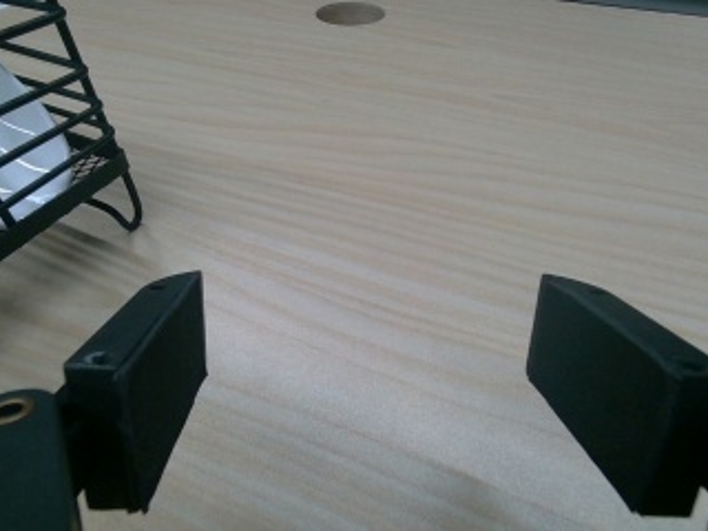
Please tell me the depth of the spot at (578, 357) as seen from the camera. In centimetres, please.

8 centimetres

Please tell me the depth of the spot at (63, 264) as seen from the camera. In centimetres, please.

16 centimetres

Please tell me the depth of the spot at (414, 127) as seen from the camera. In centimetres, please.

23 centimetres

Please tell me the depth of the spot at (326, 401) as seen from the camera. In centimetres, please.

13 centimetres

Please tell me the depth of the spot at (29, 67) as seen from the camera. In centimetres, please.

27 centimetres

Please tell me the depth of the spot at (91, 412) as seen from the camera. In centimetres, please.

6 centimetres

